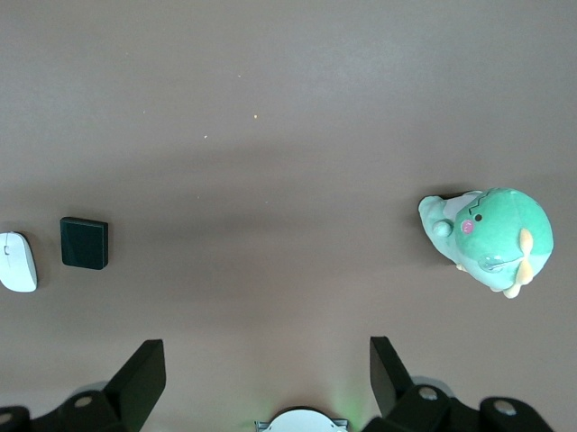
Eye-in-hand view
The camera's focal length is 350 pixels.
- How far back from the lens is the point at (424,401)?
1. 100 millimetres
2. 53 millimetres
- 1
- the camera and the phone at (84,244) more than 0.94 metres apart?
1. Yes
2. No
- 2
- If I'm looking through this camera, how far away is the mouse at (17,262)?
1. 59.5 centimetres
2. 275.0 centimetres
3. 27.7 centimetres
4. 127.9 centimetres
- 1
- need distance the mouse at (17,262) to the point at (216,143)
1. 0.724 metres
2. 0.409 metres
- 2
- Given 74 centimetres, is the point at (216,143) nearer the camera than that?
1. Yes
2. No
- 1
